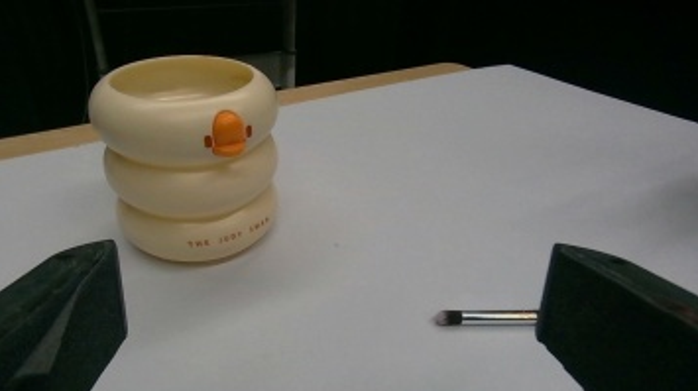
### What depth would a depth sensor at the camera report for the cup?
~21.0 cm

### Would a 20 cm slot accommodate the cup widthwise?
yes

